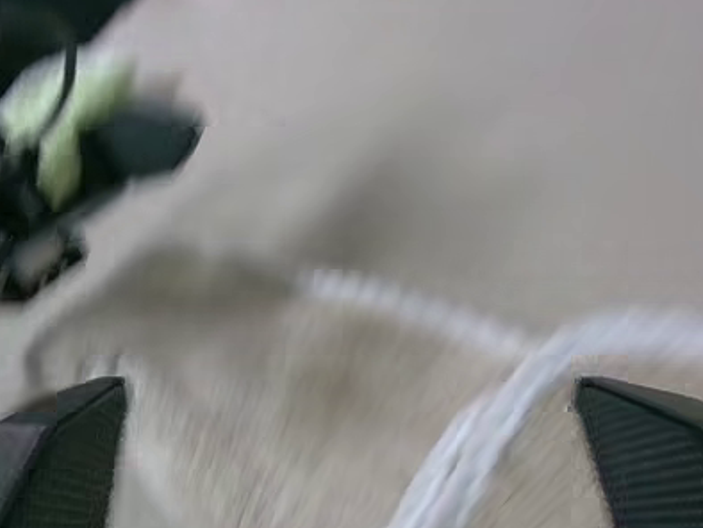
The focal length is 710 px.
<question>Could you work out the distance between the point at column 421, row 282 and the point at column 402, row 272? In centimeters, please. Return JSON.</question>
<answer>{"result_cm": 1.1}</answer>
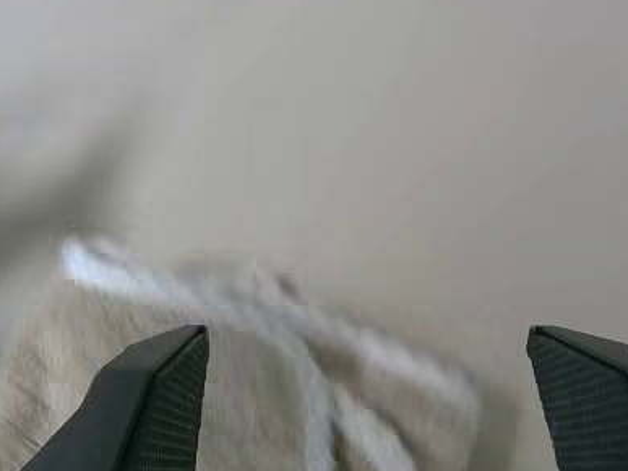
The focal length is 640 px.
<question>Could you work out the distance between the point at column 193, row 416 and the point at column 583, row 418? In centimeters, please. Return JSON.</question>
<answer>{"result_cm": 5.4}</answer>
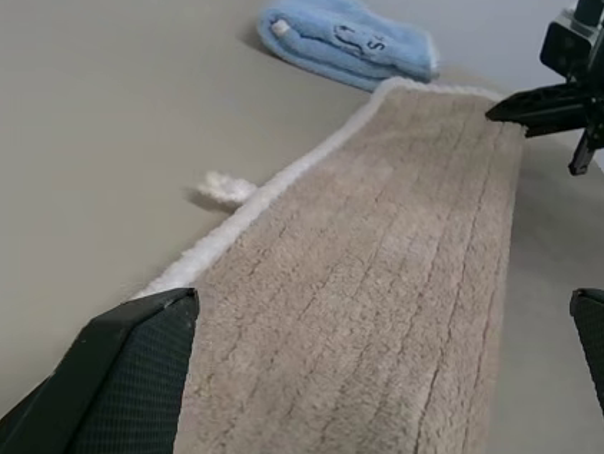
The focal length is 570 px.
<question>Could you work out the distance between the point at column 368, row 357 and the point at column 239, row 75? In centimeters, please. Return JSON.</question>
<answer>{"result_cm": 26.2}</answer>
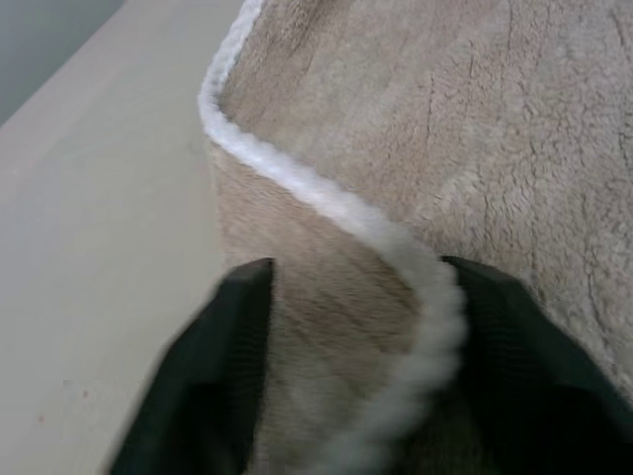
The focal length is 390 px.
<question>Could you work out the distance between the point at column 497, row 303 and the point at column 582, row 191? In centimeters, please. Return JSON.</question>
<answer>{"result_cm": 3.6}</answer>
